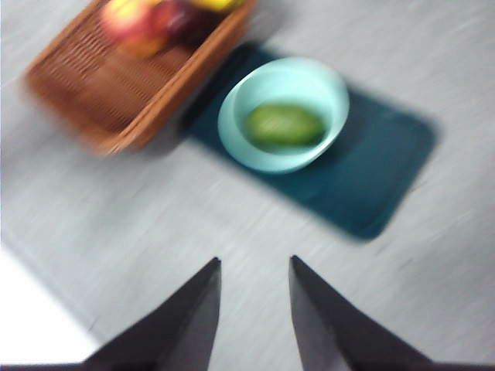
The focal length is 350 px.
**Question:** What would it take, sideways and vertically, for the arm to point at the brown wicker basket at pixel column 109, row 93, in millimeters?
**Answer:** left 194, then up 16

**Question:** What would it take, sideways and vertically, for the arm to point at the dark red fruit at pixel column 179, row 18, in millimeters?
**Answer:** left 91, then up 106

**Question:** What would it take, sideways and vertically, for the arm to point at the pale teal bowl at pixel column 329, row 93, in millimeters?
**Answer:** right 76, then up 30

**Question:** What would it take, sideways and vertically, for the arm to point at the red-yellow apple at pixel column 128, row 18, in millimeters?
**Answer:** left 153, then up 106

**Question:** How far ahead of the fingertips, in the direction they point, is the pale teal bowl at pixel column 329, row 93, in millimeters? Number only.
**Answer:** 260

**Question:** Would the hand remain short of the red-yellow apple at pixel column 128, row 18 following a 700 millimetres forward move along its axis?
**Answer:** No

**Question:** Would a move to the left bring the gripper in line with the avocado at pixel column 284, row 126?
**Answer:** No

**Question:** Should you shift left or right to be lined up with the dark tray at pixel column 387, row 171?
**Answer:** right

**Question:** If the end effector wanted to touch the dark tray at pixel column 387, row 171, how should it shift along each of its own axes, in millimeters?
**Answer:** right 140, then down 48, then forward 245

